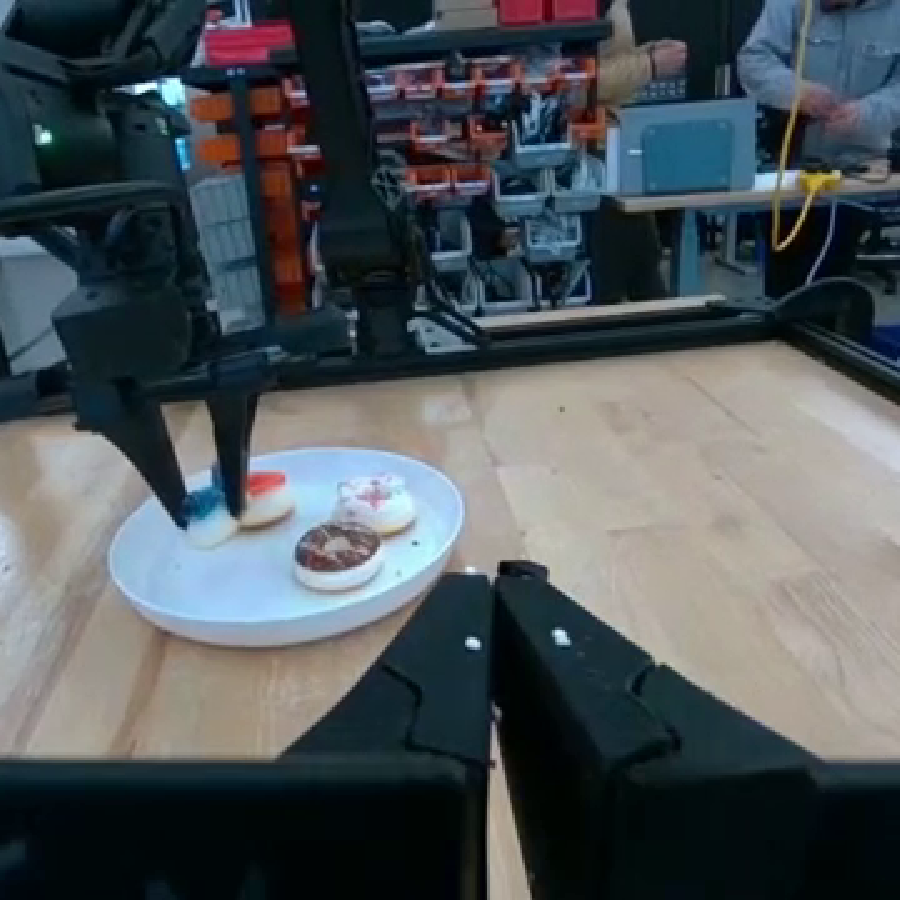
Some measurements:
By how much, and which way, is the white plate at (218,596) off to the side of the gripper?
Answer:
Left by 11.1 centimetres
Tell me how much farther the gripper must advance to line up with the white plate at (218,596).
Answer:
~27.4 centimetres
